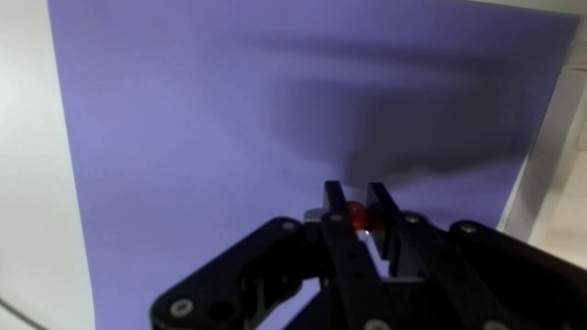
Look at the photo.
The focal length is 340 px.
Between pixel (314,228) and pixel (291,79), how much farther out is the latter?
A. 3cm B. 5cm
B. 5cm

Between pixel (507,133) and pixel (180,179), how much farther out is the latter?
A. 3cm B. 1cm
A. 3cm

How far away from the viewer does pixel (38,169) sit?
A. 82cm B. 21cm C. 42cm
B. 21cm

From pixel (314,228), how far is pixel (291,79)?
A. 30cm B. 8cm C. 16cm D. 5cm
B. 8cm

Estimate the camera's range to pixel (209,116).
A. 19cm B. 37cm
A. 19cm

